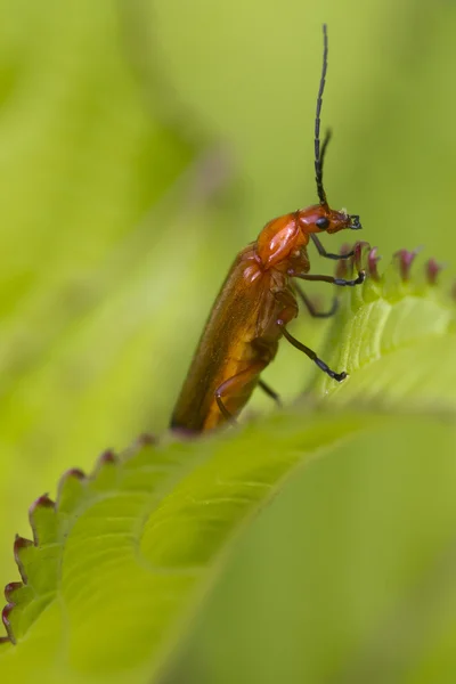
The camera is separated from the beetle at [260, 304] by 39 mm.
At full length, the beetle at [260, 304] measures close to 13 mm.
